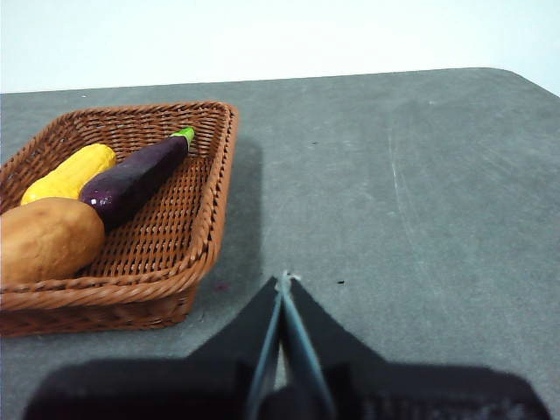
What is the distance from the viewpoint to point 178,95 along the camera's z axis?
66.3 centimetres

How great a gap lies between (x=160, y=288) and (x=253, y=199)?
19.4 cm

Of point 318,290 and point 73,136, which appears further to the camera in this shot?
point 73,136

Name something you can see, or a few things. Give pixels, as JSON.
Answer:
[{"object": "basket", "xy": [188, 229]}]

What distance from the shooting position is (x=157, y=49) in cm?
67.2

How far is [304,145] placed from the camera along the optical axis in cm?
48.8

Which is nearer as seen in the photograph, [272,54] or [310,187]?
[310,187]

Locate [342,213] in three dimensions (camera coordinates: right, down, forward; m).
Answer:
(0.052, 0.005, 0.365)

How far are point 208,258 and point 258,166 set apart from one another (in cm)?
23.3

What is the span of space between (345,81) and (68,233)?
21.49 inches

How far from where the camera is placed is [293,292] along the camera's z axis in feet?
0.372

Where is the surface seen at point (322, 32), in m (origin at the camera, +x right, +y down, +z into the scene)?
(0.059, -0.295, 0.663)

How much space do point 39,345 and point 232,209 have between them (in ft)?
0.608

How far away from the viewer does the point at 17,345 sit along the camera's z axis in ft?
0.849

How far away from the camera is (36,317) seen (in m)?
0.232

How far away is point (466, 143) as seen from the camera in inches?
18.52

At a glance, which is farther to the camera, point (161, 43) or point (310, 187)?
point (161, 43)

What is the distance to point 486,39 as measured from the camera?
0.672 m
